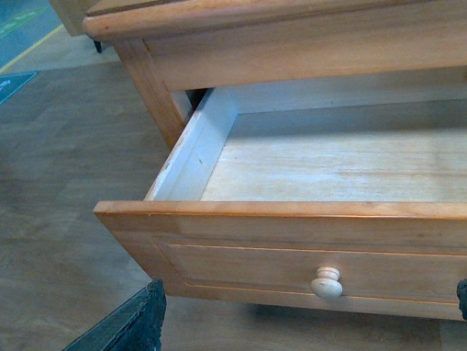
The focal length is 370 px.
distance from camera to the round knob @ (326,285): 11.1 inches
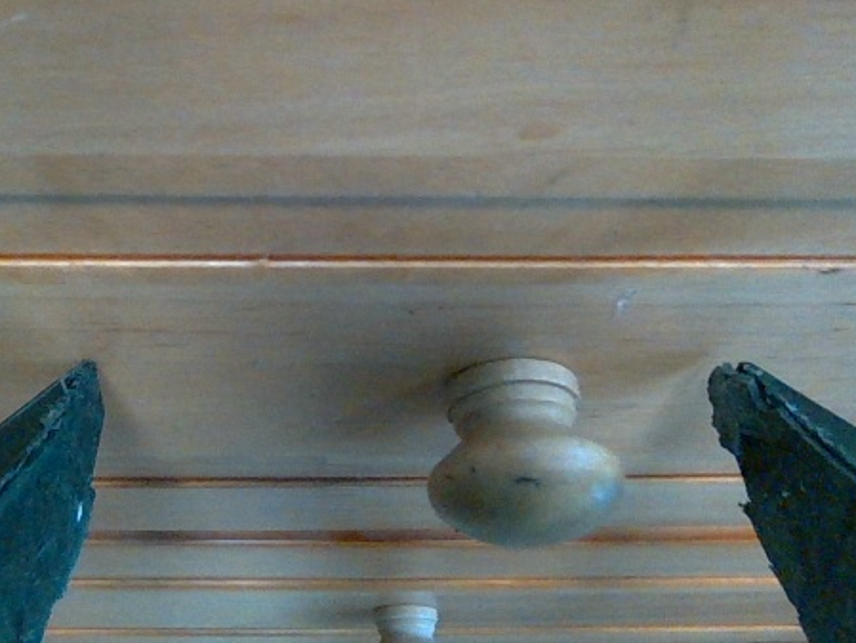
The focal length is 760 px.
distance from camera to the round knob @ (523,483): 3.6 inches
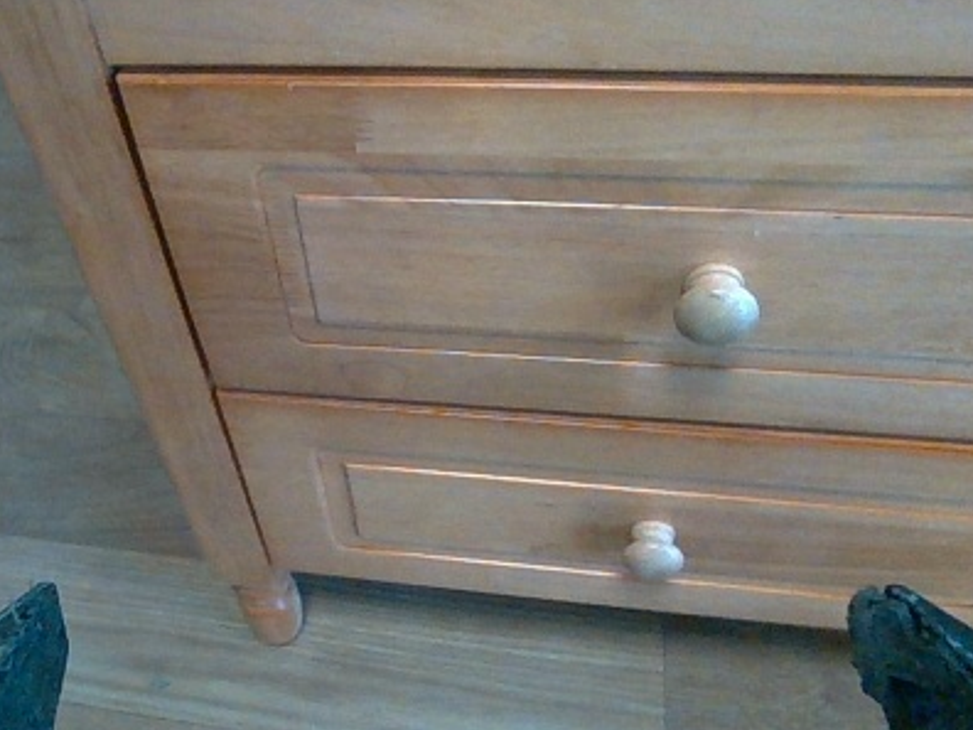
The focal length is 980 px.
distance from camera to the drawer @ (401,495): 17.5 inches
